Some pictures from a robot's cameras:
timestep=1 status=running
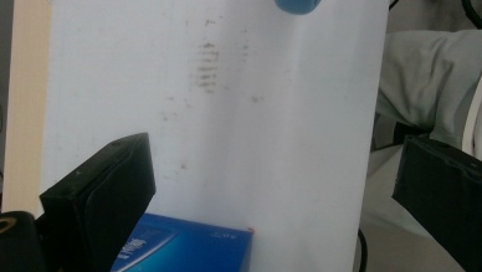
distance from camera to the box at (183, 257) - 30 cm
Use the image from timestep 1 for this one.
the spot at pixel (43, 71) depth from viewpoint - 45 cm
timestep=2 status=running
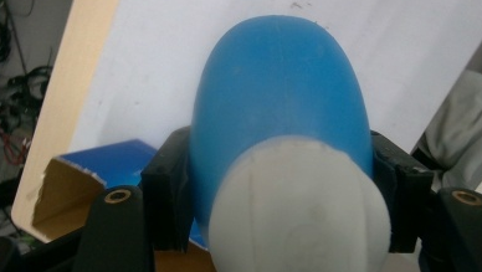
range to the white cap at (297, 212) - 5 cm
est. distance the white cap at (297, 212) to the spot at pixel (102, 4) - 52 cm
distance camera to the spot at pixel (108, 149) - 38 cm
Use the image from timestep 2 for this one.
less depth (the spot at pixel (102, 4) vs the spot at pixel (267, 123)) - the spot at pixel (267, 123)
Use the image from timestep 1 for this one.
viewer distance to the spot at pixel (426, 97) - 45 cm
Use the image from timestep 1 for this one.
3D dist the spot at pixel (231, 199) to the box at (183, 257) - 11 cm
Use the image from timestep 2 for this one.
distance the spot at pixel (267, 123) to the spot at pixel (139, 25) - 43 cm
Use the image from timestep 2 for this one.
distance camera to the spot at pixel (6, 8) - 125 cm
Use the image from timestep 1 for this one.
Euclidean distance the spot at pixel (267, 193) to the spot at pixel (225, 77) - 17 cm
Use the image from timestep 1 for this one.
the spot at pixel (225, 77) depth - 39 cm
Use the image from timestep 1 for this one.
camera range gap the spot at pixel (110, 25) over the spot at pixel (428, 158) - 34 cm
